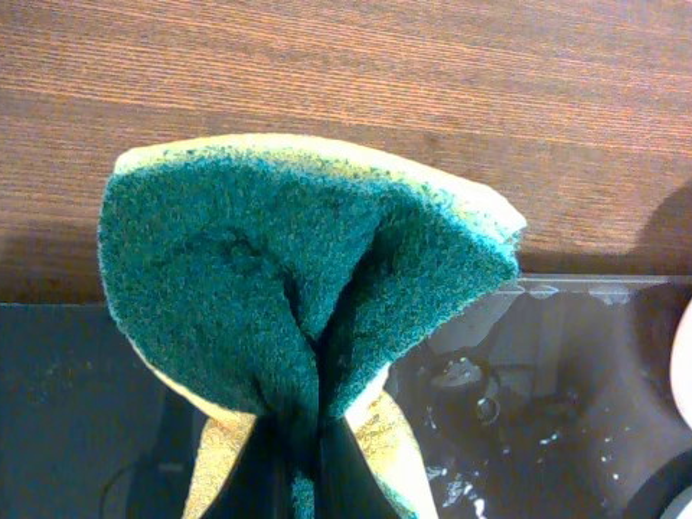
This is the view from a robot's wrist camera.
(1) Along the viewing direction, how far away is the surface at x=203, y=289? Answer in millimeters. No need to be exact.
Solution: I'd say 89 millimeters.
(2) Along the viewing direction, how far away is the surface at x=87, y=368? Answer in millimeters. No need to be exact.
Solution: I'd say 270 millimeters.
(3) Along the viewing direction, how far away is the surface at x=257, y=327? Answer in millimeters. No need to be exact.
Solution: I'd say 88 millimeters.
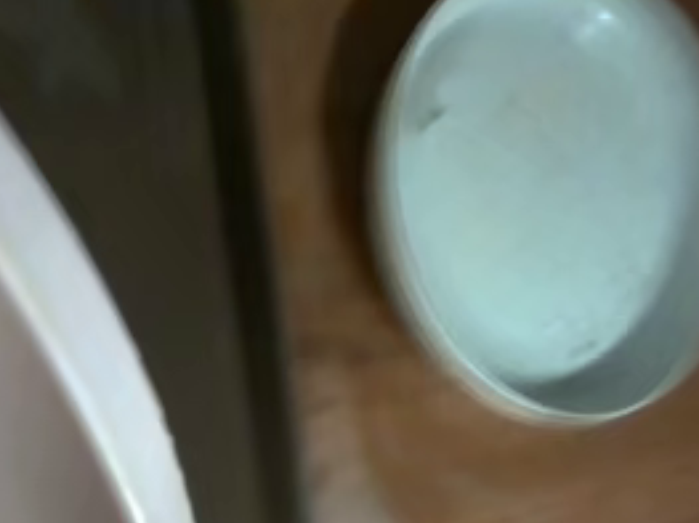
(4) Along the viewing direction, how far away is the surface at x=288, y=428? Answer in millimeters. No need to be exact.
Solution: I'd say 301 millimeters.
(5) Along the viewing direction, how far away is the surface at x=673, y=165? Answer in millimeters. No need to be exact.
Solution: I'd say 428 millimeters.
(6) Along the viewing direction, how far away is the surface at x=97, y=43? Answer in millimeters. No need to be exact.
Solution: I'd say 278 millimeters.
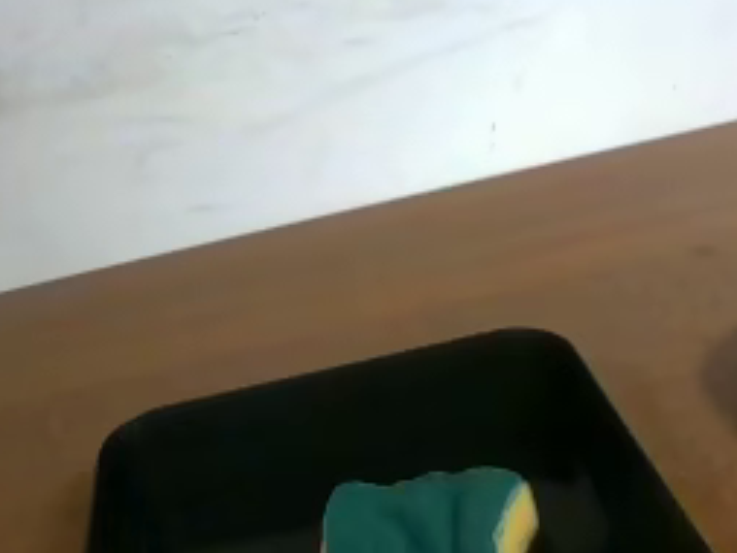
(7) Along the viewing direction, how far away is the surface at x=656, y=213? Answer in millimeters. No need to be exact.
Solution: I'd say 550 millimeters.
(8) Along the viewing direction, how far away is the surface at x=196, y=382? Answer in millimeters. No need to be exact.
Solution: I'd say 476 millimeters.
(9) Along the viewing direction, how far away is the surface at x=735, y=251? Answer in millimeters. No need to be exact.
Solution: I'd say 498 millimeters.
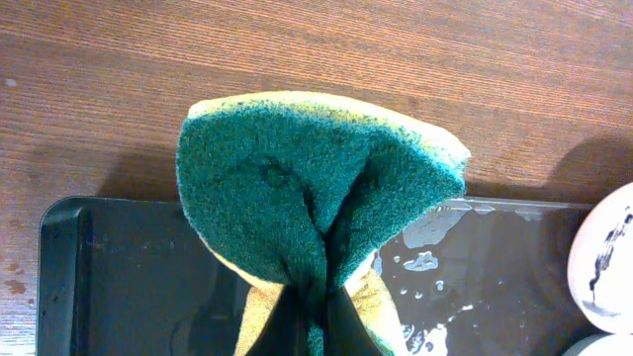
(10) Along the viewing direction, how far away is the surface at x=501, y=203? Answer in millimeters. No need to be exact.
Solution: I'd say 340 millimeters.
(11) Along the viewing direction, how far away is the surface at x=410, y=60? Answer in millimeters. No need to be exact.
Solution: I'd say 313 millimeters.
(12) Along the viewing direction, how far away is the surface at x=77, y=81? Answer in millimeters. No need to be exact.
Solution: I'd say 259 millimeters.
